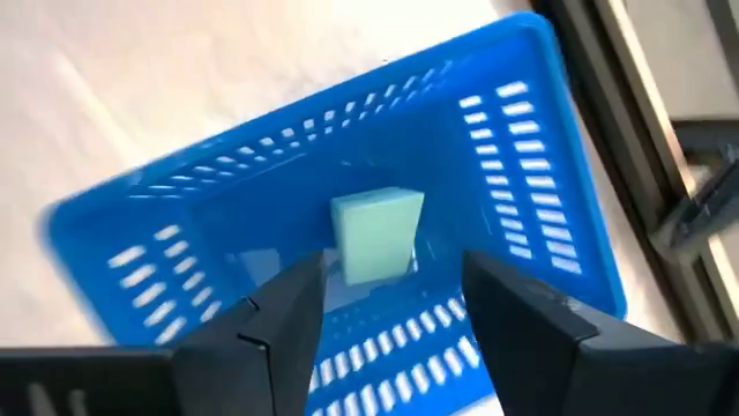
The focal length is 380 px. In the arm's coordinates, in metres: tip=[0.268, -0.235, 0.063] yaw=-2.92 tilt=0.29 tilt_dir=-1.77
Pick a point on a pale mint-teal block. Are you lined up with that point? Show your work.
Pale mint-teal block: at (375, 215)
Spot straight below the gripper: (380, 240)
Offset right in the picture ~ -0.002 m
Offset up in the picture ~ 0.011 m
Picture right, in the arm's axes = (cos(yaw), sin(yaw)) = (cos(-2.92), sin(-2.92)) = (-0.976, -0.220)
Picture up, in the arm's axes = (-sin(yaw), cos(yaw)) = (0.220, -0.976)
Move = offset right * picture right + offset up * picture up = -0.002 * (-0.976, -0.220) + 0.011 * (0.220, -0.976) = (0.004, -0.010) m
Goal = tip + move = (0.268, -0.235) + (0.004, -0.010) = (0.272, -0.245) m
Distance to move = sqrt(0.004**2 + (-0.010)**2) = 0.011 m
Lined up (within 0.02 m)? 0.011 < 0.02, so yes
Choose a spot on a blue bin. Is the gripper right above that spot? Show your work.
Blue bin: at (450, 126)
Spot straight below the gripper: (380, 240)
Offset right in the picture ~ 0.036 m
Offset up in the picture ~ 0.048 m
Picture right, in the arm's axes = (cos(yaw), sin(yaw)) = (cos(-2.92), sin(-2.92)) = (-0.976, -0.220)
Picture up, in the arm's axes = (-sin(yaw), cos(yaw)) = (0.220, -0.976)
Move = offset right * picture right + offset up * picture up = 0.036 * (-0.976, -0.220) + 0.048 * (0.220, -0.976) = (-0.025, -0.055) m
Goal = tip + move = (0.268, -0.235) + (-0.025, -0.055) = (0.243, -0.290) m
Distance to move = sqrt((-0.025)**2 + (-0.055)**2) = 0.060 m
Lined up (within 0.02 m)? 0.060 >= 0.02, so no
